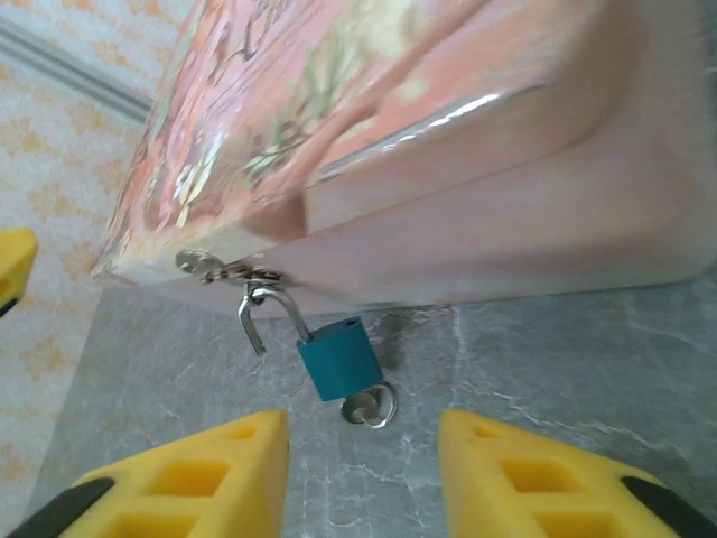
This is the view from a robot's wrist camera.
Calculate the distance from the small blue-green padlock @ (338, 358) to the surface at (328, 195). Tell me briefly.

I get 7.8 centimeters.

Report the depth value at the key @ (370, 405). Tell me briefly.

Approximately 16.9 centimeters.

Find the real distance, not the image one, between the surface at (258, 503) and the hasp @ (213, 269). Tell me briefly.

approx 8.2 centimeters

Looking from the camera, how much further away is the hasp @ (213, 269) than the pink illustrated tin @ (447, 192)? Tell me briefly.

The gap is 5.6 centimeters.

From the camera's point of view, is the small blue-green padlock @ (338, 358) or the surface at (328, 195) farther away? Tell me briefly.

The small blue-green padlock @ (338, 358) lies farther out.

